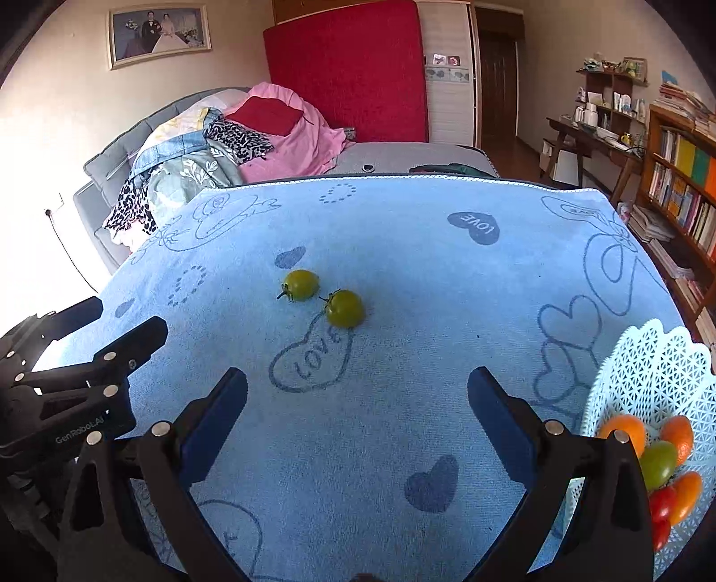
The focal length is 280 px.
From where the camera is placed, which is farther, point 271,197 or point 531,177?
point 531,177

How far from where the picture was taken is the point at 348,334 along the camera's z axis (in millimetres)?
217

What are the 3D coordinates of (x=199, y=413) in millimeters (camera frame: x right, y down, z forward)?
(-51, 39, 73)

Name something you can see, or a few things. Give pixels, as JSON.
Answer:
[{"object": "white lattice basket", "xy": [645, 358]}]

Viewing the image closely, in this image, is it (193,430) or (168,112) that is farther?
(168,112)

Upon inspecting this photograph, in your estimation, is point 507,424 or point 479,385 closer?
point 507,424

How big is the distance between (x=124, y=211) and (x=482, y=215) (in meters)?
1.621

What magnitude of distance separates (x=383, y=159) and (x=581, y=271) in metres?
1.657

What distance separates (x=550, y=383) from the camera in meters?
0.156

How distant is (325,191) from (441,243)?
223 mm

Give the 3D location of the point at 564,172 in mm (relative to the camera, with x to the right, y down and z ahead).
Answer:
(2036, -1180, 1896)

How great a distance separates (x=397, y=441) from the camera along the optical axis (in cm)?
15.3

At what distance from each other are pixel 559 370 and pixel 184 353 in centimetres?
31.6

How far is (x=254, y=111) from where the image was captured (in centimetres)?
142.1

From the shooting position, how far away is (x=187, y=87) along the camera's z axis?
1476 millimetres

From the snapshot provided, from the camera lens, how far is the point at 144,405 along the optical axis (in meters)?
0.176

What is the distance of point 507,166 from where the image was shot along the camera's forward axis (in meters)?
2.594

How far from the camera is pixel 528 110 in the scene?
10.129 feet
